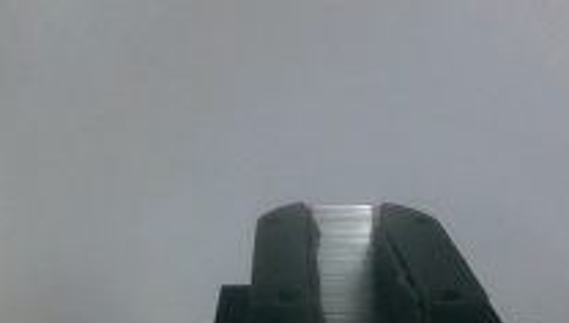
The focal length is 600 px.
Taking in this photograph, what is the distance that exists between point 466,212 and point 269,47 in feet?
0.333

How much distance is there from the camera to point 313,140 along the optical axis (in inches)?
8.30

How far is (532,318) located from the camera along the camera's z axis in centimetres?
16.7

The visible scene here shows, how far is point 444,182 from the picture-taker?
0.646 ft

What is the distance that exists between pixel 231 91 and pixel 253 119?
0.016 meters

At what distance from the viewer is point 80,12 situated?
262 mm

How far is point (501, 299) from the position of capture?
17.1 centimetres

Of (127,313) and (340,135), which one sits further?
(340,135)

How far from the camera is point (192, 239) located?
0.192 metres

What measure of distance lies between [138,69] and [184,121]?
0.035m

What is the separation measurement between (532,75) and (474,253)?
78 mm

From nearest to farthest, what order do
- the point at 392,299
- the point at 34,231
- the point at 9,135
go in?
the point at 392,299 < the point at 34,231 < the point at 9,135

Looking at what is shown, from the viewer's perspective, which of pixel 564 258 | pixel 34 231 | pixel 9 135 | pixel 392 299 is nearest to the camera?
pixel 392 299

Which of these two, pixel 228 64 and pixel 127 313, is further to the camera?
pixel 228 64

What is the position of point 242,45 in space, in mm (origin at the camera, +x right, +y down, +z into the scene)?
(-17, -46, 242)

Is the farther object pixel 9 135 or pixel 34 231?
pixel 9 135

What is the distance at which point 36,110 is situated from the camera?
0.757ft

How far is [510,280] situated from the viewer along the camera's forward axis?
6.87 inches

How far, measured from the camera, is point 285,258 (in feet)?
0.287

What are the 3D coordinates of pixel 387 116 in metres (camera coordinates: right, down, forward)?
(0.037, -0.016, 0.215)

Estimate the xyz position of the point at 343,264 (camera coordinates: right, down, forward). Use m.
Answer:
(0.011, 0.018, 0.105)

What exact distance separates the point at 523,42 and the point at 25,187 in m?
0.191
